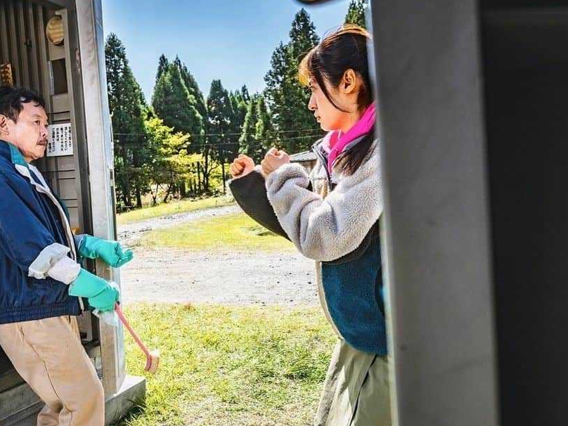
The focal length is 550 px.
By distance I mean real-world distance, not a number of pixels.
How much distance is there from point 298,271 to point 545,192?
904 centimetres

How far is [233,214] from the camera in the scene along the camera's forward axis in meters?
20.1

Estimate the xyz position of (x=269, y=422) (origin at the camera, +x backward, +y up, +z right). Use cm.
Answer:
(-315, -120, -8)

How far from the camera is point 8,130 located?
7.83 feet

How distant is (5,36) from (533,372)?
390 cm

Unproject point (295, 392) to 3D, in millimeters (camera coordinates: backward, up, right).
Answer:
(-3535, -1156, 74)

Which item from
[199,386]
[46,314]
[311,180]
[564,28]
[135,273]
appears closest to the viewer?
[564,28]

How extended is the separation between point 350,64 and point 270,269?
27.9 feet

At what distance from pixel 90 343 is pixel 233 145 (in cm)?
2625

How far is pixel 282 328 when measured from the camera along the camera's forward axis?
497cm

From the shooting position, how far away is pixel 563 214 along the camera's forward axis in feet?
1.55

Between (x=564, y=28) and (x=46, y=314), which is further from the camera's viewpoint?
(x=46, y=314)

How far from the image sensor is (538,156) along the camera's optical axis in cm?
47

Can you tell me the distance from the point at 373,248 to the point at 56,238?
5.04 ft

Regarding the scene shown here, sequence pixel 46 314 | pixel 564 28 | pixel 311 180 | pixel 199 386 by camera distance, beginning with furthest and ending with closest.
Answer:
1. pixel 199 386
2. pixel 46 314
3. pixel 311 180
4. pixel 564 28

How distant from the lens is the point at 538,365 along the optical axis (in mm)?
479

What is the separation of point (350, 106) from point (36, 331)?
1.57 metres

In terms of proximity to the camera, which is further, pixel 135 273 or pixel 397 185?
pixel 135 273

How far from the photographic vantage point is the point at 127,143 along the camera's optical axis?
24210 mm

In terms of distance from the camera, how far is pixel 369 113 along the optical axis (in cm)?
144

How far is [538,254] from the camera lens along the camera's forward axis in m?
0.48

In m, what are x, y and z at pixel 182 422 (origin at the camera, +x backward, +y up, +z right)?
(-3.14, -1.20, -0.58)

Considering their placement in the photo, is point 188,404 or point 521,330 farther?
point 188,404
